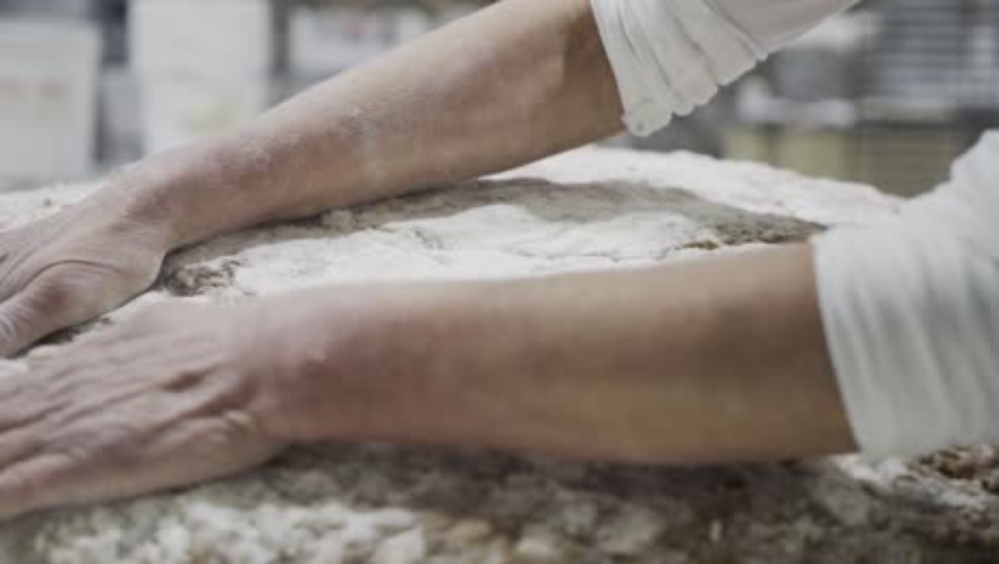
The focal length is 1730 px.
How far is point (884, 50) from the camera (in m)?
4.133
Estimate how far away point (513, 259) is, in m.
1.847
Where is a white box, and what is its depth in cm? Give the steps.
Pixel: (195, 107)
Endpoints: (141, 116), (270, 92)
Size in pixels = sqrt((270 - 141)^2 + (116 - 92)^2) = 131 px
Physical size: about 29.0 cm
Distance = focal length * physical size / size in pixels = 1730 * 29.0 / 131 = 383.0 cm
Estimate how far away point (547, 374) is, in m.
1.477
